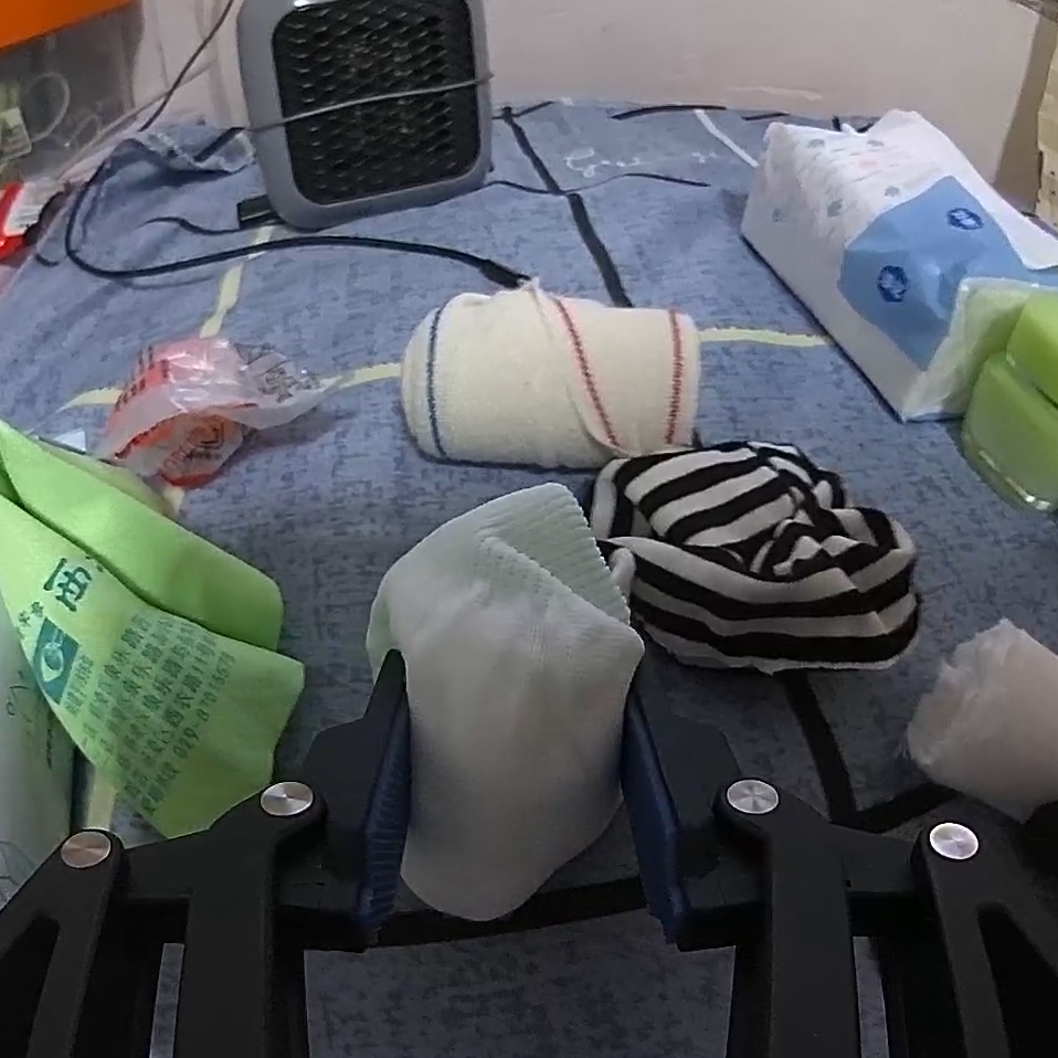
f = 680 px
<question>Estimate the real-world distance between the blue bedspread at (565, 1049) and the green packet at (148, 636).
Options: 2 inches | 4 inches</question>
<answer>4 inches</answer>
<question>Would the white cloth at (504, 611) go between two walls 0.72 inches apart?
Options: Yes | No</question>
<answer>No</answer>
